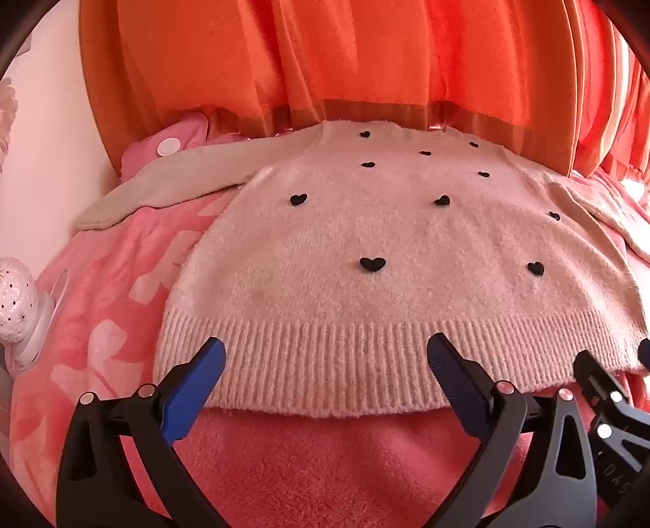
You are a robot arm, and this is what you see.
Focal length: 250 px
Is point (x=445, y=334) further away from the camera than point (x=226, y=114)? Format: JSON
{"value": false}

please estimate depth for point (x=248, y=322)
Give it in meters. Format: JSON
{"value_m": 0.158}

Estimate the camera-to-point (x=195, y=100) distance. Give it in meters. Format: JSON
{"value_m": 0.358}

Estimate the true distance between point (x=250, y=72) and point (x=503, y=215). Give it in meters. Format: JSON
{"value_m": 0.456}

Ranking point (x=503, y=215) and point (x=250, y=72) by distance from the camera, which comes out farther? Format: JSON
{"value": "point (x=250, y=72)"}

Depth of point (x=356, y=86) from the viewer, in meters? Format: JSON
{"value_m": 0.375}

